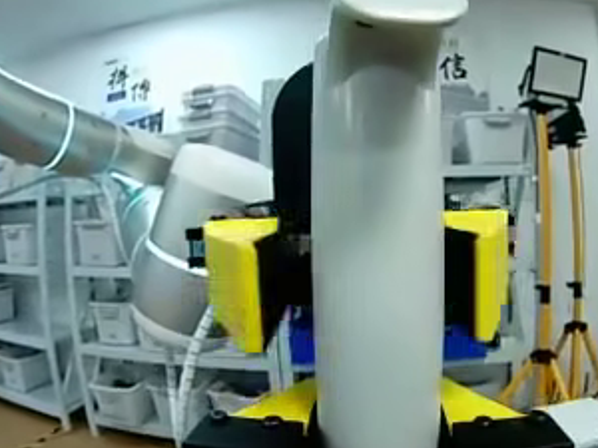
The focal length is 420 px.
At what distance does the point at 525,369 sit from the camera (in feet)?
4.98

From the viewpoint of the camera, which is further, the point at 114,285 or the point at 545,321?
the point at 114,285

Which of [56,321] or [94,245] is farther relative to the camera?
[56,321]

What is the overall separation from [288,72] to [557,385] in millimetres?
2189

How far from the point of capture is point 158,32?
8.576ft

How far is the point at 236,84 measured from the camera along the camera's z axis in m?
2.47

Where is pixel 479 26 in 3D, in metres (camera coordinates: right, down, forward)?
(1.055, -1.229, 2.202)

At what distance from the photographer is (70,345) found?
92.24 inches

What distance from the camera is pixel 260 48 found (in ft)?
8.05

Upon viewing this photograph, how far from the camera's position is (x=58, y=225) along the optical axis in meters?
2.41

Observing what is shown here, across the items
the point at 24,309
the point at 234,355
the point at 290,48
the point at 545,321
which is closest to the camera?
the point at 545,321

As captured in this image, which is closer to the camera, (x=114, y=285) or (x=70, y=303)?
(x=70, y=303)

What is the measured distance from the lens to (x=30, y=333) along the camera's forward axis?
220.9 cm

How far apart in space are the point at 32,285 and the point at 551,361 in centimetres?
331.5

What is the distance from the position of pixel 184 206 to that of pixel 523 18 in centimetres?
266.3

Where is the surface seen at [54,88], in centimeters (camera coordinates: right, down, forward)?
(-197.0, -103.3, 278.7)

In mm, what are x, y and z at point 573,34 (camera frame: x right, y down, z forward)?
(1697, -1252, 2077)

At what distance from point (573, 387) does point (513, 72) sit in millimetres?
1826

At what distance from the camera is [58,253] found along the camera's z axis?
239.6 cm

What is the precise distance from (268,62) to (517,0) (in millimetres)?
1646

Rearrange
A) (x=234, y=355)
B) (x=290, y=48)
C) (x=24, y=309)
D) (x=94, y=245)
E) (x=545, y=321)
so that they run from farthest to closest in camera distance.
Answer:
(x=24, y=309) > (x=290, y=48) > (x=94, y=245) > (x=234, y=355) > (x=545, y=321)

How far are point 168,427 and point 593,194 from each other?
2.74 meters

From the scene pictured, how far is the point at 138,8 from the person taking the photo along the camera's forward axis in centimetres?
251.6
